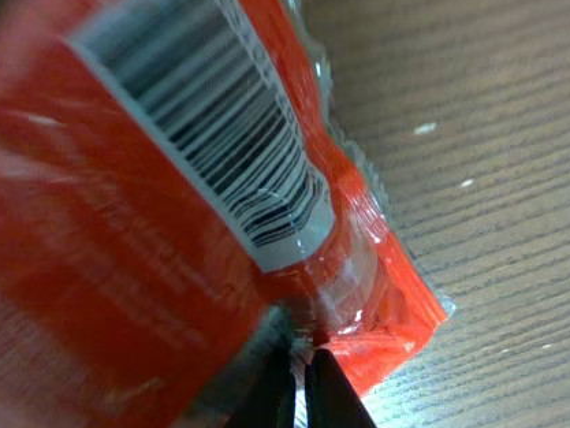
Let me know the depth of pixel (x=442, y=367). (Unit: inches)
4.7 inches
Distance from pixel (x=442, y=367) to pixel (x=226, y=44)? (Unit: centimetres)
9.8 centimetres
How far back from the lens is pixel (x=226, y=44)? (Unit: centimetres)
8.4 centimetres
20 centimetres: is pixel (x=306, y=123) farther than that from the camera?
no
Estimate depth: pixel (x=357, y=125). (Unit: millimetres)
97 millimetres
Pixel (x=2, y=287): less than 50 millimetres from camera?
no
